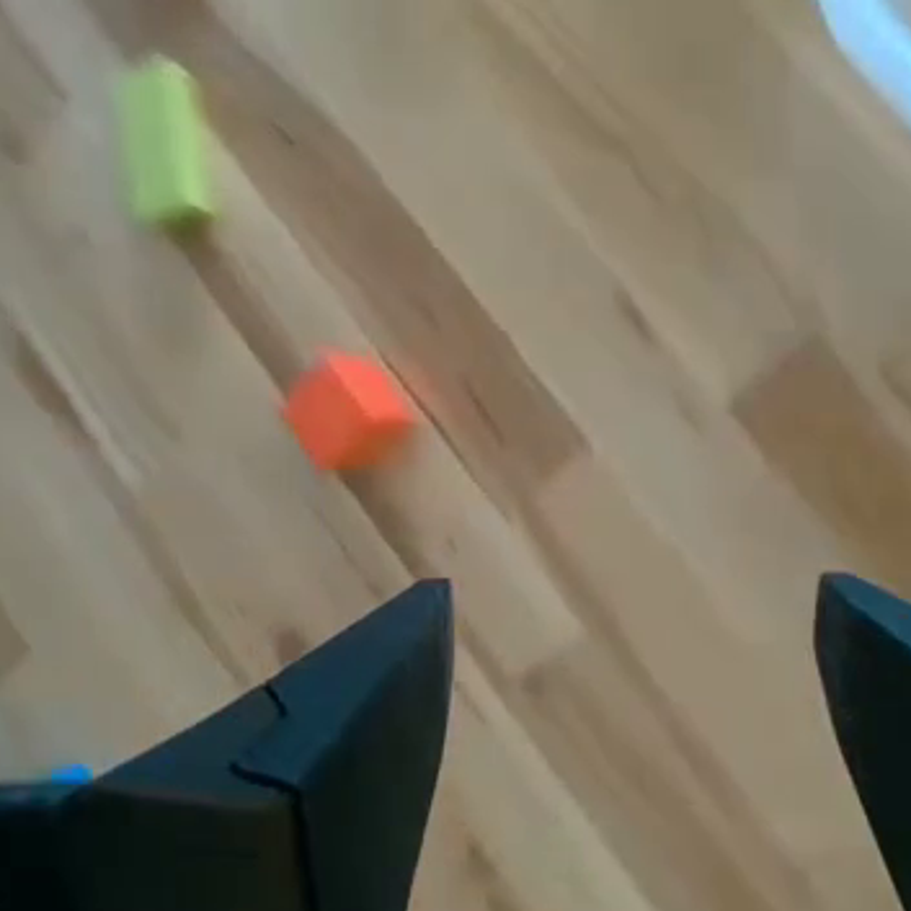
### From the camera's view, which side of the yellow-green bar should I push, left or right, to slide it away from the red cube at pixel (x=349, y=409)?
right

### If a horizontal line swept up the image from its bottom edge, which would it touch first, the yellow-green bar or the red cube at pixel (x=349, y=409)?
the red cube

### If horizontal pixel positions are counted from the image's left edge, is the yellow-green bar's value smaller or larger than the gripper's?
smaller

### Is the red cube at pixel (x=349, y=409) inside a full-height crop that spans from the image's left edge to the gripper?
yes

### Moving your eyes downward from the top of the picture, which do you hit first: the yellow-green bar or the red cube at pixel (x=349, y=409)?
the yellow-green bar

